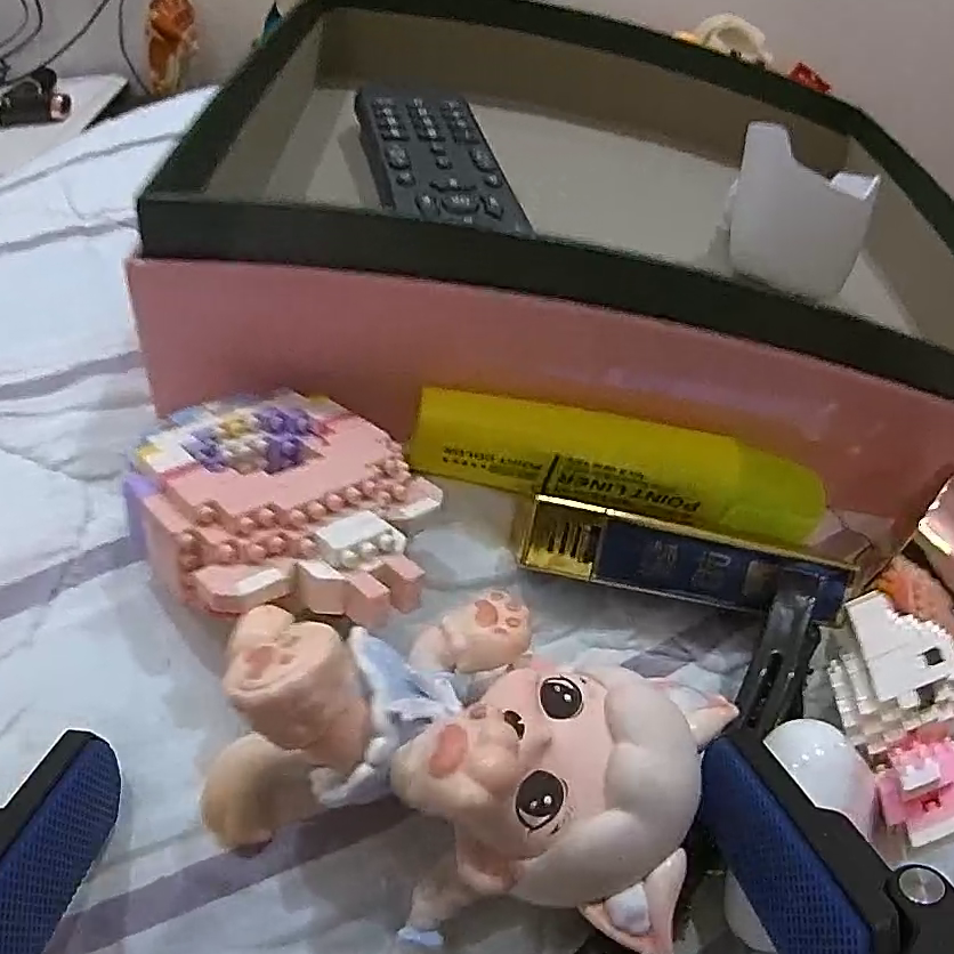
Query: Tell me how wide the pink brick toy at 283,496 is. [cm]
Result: 5.3cm.
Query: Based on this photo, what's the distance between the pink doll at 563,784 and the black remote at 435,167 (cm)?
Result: 19.7cm.
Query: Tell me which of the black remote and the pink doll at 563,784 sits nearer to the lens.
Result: The pink doll.
